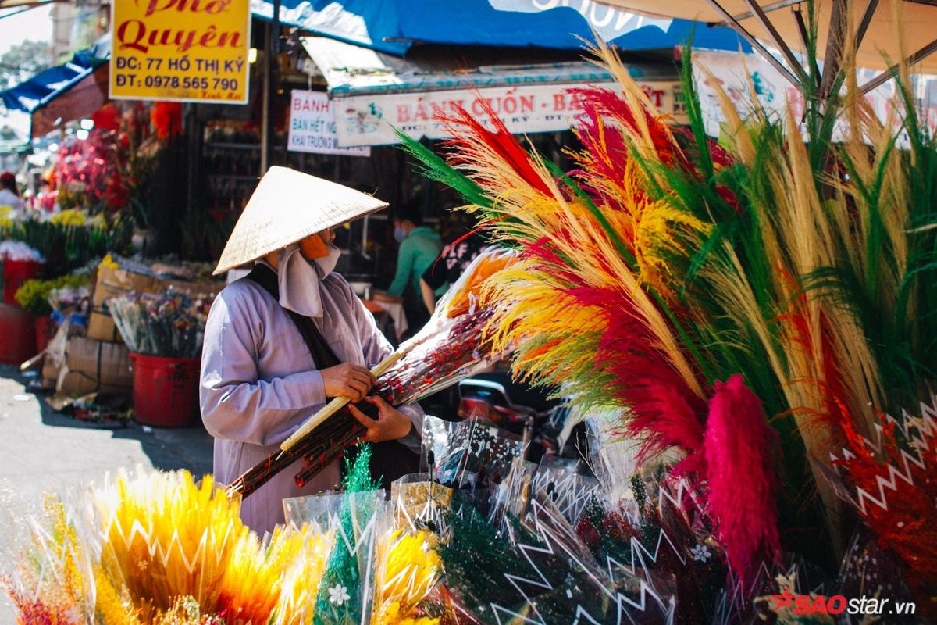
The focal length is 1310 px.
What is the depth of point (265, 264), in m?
3.198
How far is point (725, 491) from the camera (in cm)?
222.9
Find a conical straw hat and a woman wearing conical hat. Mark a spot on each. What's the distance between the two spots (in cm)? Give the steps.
Conical straw hat: at (290, 214), depth: about 315.0 cm
Woman wearing conical hat: at (284, 347), depth: about 317.4 cm
Difference in the image plane: about 32.2 cm
Depth difference = 317.4 - 315.0 = 2.4 cm
Straight-line distance = sqrt(difference in the image plane^2 + depth difference^2) = sqrt(32.2^2 + 2.4^2) = 32.3 cm
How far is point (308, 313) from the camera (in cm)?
317.7
